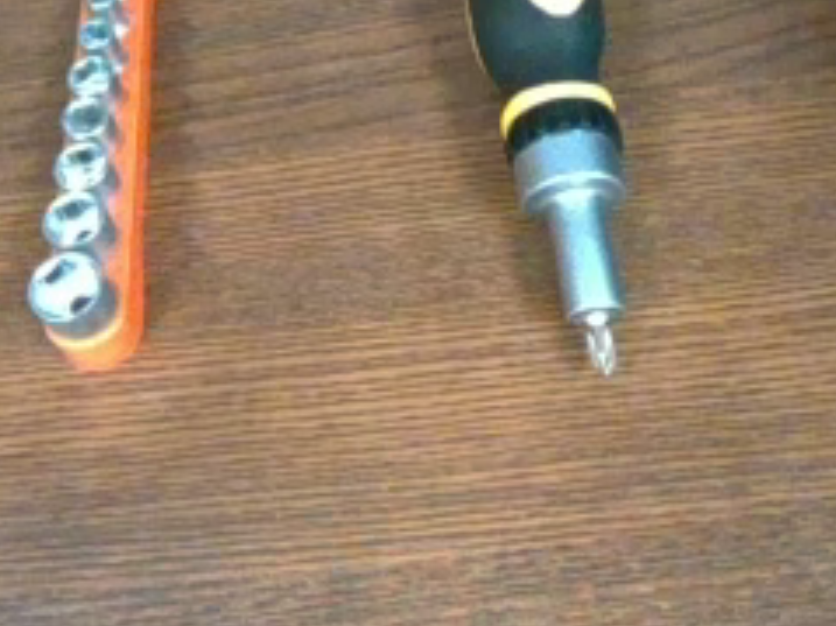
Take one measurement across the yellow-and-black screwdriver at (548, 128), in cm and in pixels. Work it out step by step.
Actual span ≈ 2.2 cm
Edge pixels: (505, 136), (612, 118)
Apparent span = √((612 - 505)² + (136 - 118)²) = 109 px
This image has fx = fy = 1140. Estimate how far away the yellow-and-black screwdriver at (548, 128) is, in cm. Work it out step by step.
Depth = focal length × actual span / apparent span = 1140 × 2.2 / 109 = 23.0 cm
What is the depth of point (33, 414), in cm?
23.6
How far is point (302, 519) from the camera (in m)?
0.217
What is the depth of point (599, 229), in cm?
22.7
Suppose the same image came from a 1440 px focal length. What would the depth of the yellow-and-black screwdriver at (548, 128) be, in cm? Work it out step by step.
Depth = focal length × actual span / apparent span = 1440 × 2.2 / 109 = 29.1 cm
